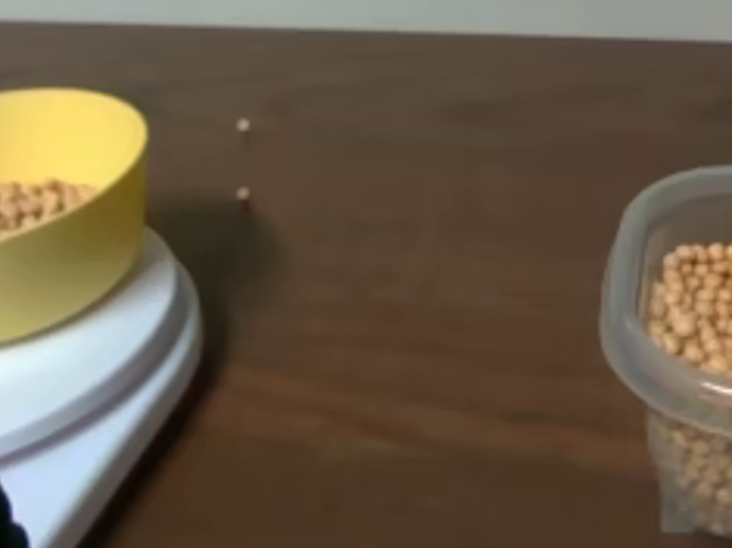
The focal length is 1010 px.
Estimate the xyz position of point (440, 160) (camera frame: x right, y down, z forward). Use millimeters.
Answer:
(37, -56, 493)

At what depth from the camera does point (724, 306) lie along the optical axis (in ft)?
0.958

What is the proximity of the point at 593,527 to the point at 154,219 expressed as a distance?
0.851 feet

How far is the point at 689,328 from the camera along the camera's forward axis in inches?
11.35

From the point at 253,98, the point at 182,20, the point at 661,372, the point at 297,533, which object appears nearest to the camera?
the point at 661,372

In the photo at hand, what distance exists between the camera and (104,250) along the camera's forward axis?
342 mm

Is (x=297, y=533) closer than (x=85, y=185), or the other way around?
(x=297, y=533)

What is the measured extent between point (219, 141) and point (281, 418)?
0.216m

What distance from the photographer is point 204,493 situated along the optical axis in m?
0.338

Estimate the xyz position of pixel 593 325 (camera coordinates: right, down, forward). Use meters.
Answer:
(0.086, 0.019, 0.377)

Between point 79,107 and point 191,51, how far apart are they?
0.837 ft

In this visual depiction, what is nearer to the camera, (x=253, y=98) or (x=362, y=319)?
(x=362, y=319)

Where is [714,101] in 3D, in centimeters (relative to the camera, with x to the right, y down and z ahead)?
(18.3, -9.0, 50.8)

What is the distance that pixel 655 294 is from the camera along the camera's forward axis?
0.298 meters

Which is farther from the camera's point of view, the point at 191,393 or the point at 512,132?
the point at 512,132

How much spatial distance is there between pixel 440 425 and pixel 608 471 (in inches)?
2.34

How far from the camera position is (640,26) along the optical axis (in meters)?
0.582

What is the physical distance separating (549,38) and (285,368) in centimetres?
30.9

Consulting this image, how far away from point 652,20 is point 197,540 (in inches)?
16.03

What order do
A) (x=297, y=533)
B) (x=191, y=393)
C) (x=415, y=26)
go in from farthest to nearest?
(x=415, y=26) → (x=191, y=393) → (x=297, y=533)

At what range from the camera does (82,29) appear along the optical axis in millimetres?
689

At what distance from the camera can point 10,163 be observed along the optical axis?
1.331 feet

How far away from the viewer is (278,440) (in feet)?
1.157
